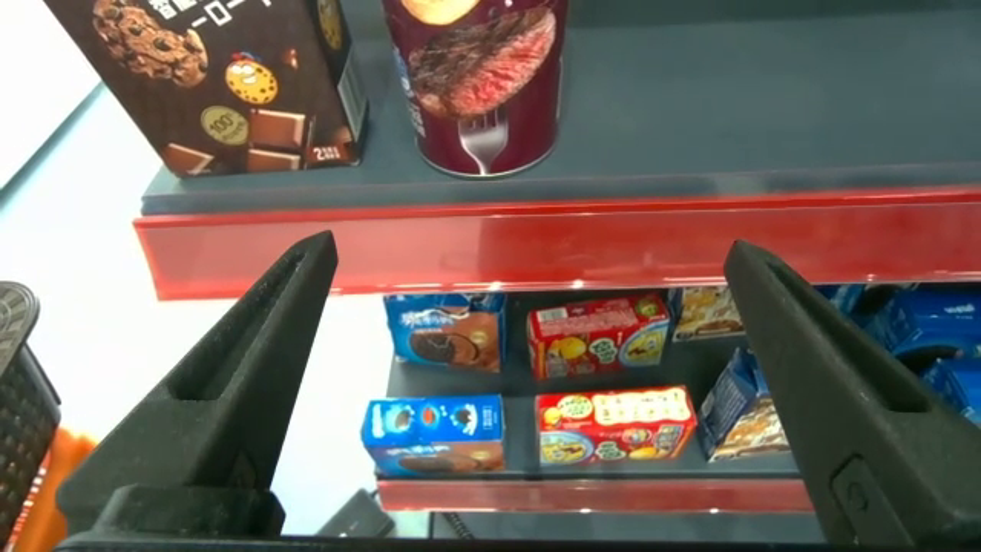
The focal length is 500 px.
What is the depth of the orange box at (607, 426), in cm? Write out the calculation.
True size: about 15.0 cm
Edge pixels: (538, 430), (695, 421)
Apparent size = sqrt((695 - 538)^2 + (430 - 421)^2) = 157 px
Depth = focal length * true size / apparent size = 500 * 15.0 / 157 = 47.8 cm
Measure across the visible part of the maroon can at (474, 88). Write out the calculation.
True size: about 6.1 cm
Edge pixels: (403, 88), (558, 88)
Apparent size = 558 - 403 = 155 px
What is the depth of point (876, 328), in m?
0.521
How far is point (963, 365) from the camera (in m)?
0.473
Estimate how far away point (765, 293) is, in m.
0.106
